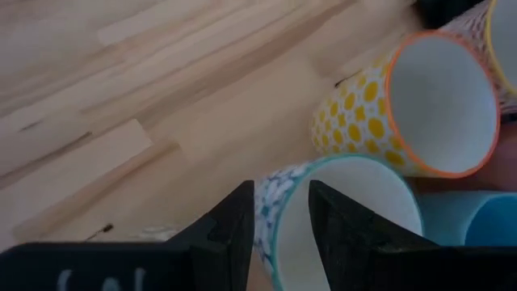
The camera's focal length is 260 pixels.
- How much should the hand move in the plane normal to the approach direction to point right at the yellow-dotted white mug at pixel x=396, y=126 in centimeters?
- 6.3 cm right, then 1.8 cm up
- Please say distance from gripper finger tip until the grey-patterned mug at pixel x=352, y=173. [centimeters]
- 6.3 cm
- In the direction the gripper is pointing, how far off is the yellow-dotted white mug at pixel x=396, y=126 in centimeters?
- 3.9 cm
